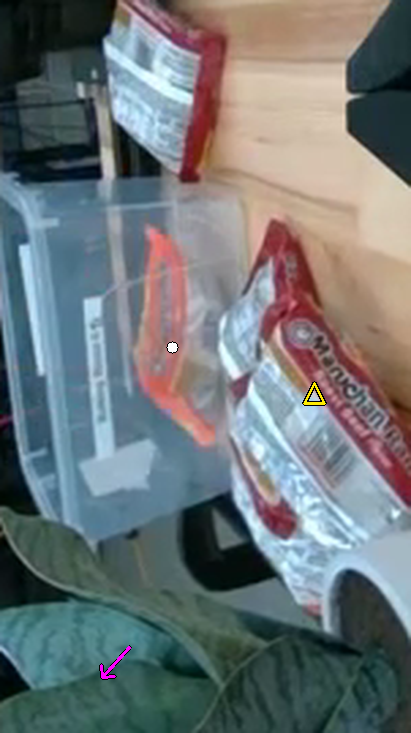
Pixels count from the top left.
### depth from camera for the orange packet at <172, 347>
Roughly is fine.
Somewhere near 613 millimetres.

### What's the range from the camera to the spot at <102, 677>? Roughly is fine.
Roughly 344 millimetres.

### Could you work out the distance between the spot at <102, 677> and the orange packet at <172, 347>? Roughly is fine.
About 296 millimetres, straight-line.

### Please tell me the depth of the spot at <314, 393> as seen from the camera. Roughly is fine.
448 millimetres or so.

